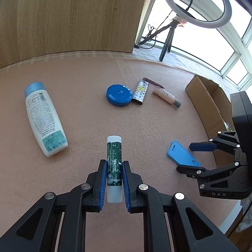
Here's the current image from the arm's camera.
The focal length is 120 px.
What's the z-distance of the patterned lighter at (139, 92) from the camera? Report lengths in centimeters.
23.2 centimeters.
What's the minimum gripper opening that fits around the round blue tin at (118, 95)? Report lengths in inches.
1.9 inches.
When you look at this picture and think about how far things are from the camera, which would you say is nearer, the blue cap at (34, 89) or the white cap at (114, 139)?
The white cap.
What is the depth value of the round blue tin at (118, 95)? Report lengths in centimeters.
21.4 centimeters.
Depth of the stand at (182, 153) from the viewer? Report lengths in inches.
7.7 inches.
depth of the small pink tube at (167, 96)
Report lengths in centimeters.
23.9 centimeters.
